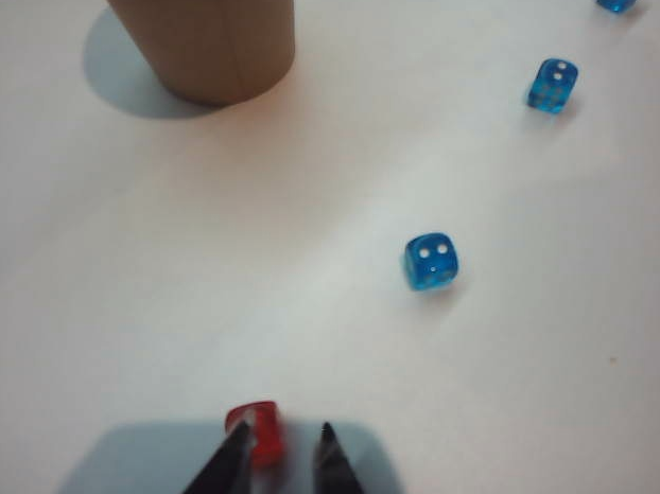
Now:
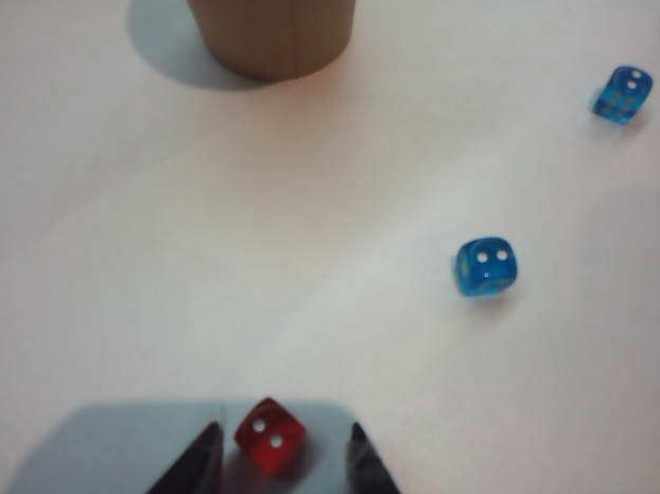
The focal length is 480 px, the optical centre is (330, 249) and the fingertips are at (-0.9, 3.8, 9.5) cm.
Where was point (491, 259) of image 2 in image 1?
[433, 253]
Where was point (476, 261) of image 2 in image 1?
[420, 257]
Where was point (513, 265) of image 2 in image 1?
[454, 258]
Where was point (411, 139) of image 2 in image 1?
[357, 147]
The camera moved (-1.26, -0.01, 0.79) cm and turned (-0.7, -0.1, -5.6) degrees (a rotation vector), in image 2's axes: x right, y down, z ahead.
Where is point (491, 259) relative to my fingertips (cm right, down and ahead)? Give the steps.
Same point in image 1: (433, 253)
Lens distortion: small
Without the rotation = (433, 253) rotated by (0.7, 0.1, 5.6) degrees = (433, 257)
Disparity in x = 433 - 491 = -58 px
Pixels from centre = 433 - 330 = 103 px
Depth = (focal length * move right - pixels from centre * move ahead) / disparity = (480 * (-1.26) - 103 * 0.79) / (-58) = (-604.8 - 81.37) / (-58) = -686.17 / (-58) = 11.8 cm
Right of the camera = (x - centre x) * depth / focal length = (491 - 330) * 11.8 / 480 = 4.0 cm
Down from the camera = (y - centre y) * depth / focal length = (259 - 249) * 11.8 / 480 = 0.2 cm
Offset = (right, down, depth) - fingertips = (4.0, 0.2, 11.8) - (-0.9, 3.8, 9.5) = (4.9, -3.6, 2.3) cm
Is that point where the fingertips would close? no
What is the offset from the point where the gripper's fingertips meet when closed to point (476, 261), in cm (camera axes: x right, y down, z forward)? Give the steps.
Same point in image 1: (420, 257)
Lens distortion: small
Without the rotation = (420, 257) rotated by (0.7, 0.1, 5.6) degrees = (420, 260)
Disparity in x = 420 - 476 = -56 px
Pixels from centre = 420 - 330 = 90 px
Depth = (focal length * move right - pixels from centre * move ahead) / disparity = (480 * (-1.26) - 90 * 0.79) / (-56) = (-604.8 - 71.1) / (-56) = -675.9 / (-56) = 12.1 cm
Right of the camera = (x - centre x) * depth / focal length = (476 - 330) * 12.1 / 480 = 3.7 cm
Down from the camera = (y - centre y) * depth / focal length = (261 - 249) * 12.1 / 480 = 0.3 cm
Offset = (right, down, depth) - fingertips = (3.7, 0.3, 12.1) - (-0.9, 3.8, 9.5) = (4.6, -3.5, 2.6) cm
Is that point where the fingertips would close? no
